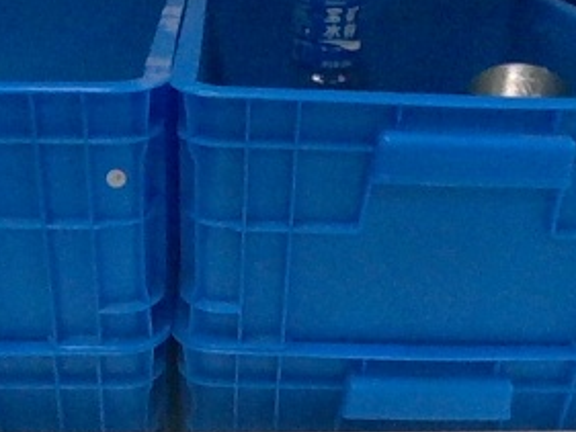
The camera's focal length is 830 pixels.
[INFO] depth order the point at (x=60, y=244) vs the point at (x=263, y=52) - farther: the point at (x=263, y=52)
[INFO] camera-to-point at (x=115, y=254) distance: 456 millimetres
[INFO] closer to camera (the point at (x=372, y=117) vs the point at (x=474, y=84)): the point at (x=372, y=117)
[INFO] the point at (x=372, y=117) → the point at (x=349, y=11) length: 327 millimetres
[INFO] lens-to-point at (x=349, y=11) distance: 736 millimetres
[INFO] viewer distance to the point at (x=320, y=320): 488 millimetres
